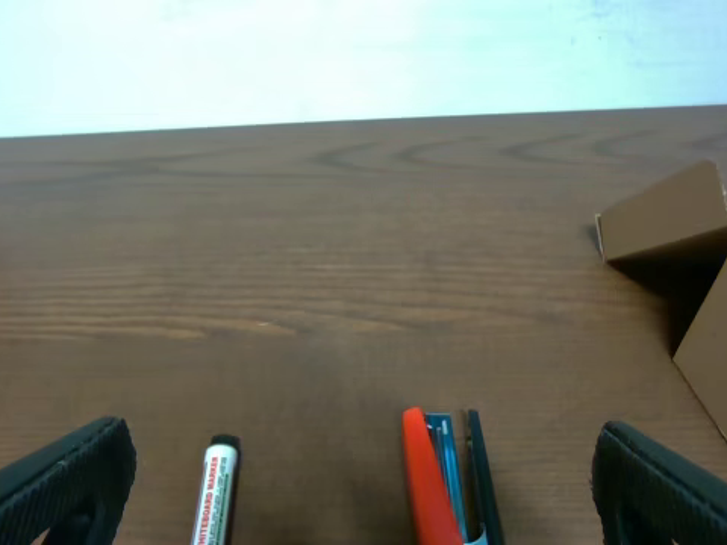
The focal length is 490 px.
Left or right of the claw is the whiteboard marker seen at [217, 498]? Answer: Hmm, left.
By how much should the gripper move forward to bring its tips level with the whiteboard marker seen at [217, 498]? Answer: 8.8 cm along the approach axis.
